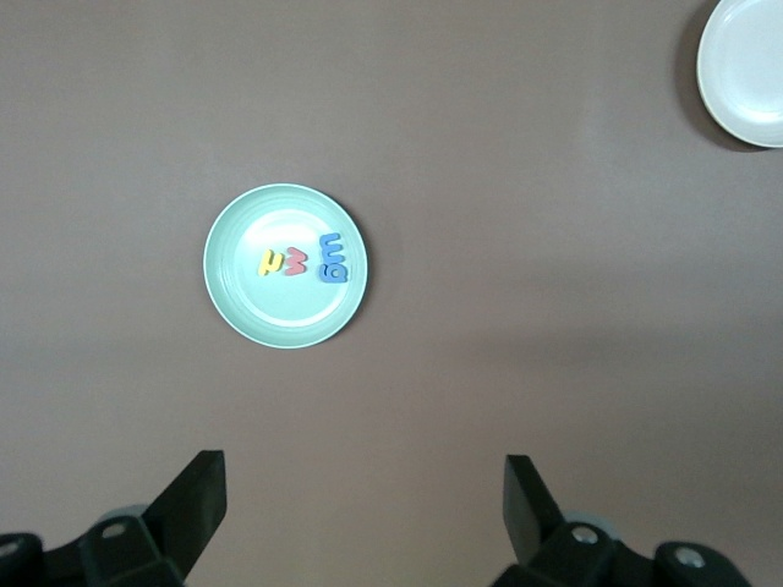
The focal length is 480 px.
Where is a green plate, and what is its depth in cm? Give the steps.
Position in the image: (250, 306)
Opposite edges: (203, 266), (367, 266)
Size in pixels = 367 − 203 = 164 px
Real size ≈ 20.1 cm
Depth = focal length × real size ÷ size in pixels = 480 × 20.1 ÷ 164 = 58.8 cm
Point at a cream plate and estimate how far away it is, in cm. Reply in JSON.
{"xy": [734, 73], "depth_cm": 54.3}
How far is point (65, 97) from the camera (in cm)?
57.7
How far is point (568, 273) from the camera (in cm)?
58.9
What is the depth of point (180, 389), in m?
0.626
